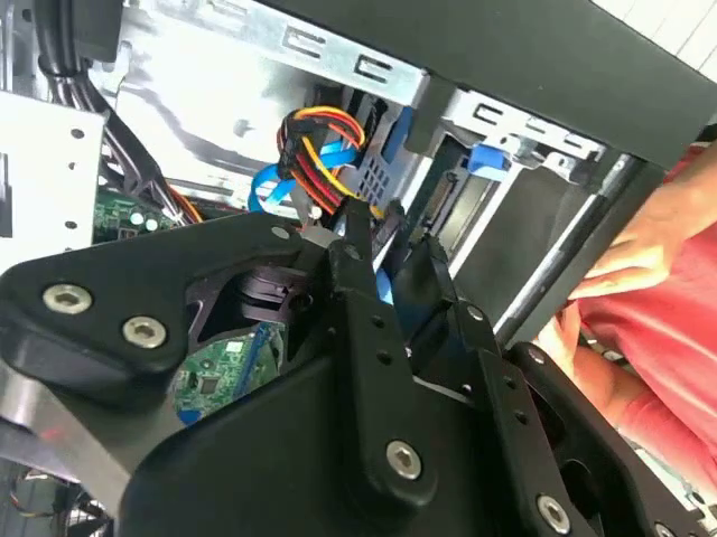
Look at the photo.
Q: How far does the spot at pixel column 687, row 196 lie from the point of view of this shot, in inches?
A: 18.2 in
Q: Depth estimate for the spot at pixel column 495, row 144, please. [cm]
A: 17.6 cm
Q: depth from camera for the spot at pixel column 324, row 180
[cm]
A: 16.4 cm
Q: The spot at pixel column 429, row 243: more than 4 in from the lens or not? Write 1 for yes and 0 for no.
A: 1
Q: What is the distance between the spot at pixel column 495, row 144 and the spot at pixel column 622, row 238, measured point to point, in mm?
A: 324 mm
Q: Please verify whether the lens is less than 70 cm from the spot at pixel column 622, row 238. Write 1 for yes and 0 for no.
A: 1
